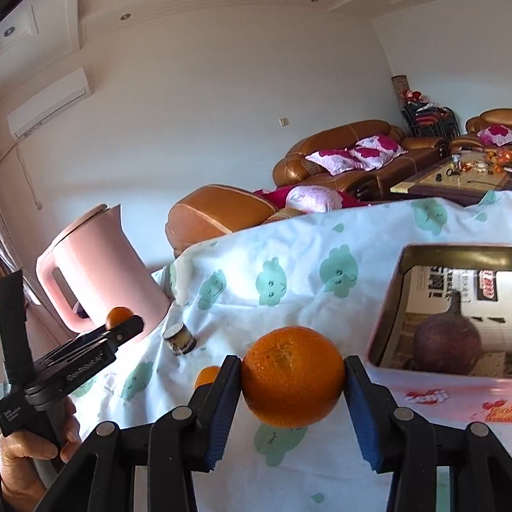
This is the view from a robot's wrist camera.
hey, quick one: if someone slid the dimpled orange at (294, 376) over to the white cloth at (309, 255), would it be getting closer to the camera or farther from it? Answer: farther
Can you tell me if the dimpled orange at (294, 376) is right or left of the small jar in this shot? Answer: right
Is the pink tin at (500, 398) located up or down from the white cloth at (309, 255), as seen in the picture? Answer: down
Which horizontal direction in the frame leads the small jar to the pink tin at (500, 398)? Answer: right
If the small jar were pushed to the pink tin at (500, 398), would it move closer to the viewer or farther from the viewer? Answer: closer
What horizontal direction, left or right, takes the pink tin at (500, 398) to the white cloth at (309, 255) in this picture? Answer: left
